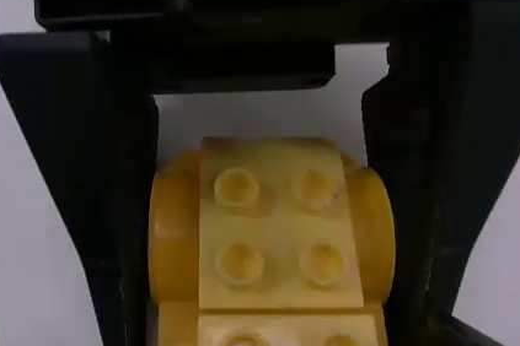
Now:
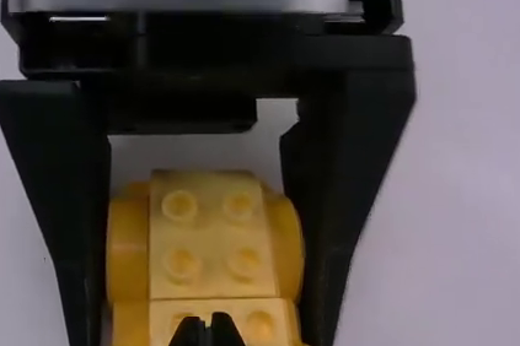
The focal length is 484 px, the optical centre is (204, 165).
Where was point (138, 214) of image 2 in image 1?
[187, 194]
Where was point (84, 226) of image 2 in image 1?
[119, 218]
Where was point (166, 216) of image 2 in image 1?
[219, 201]
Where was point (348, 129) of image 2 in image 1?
[468, 87]
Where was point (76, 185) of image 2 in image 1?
[107, 170]
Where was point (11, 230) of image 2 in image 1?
[49, 207]
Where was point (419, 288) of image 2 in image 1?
out of view
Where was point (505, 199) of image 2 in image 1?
out of view
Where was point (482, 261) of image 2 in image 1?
out of view
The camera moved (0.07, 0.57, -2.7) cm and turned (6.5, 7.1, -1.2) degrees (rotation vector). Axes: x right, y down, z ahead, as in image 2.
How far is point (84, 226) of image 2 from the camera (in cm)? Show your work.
Match in image 1: (119, 218)
Lens distortion: small
Without the rotation = (119, 218) rotated by (-6.5, -7.1, 1.2) degrees = (51, 275)
Parallax in y = 275 - 226 = 49 px
Pixels from centre = 275 - 165 = 110 px
Depth = (focal length * move down - pixels from centre * move ahead) / parallax = (484 * 0.57 - 110 * (-2.7)) / 49 = (275.88 - (-297)) / 49 = 572.88 / 49 = 11.7 cm
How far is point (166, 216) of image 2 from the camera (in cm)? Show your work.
Match in image 1: (219, 201)
Lens distortion: small
Without the rotation = (219, 201) rotated by (-6.5, -7.1, 1.2) degrees = (157, 257)
Parallax in y = 257 - 216 = 41 px
Pixels from centre = 257 - 165 = 92 px
Depth = (focal length * move down - pixels from centre * move ahead) / parallax = (484 * 0.57 - 92 * (-2.7)) / 41 = (275.88 - (-248.4)) / 41 = 524.28 / 41 = 12.8 cm
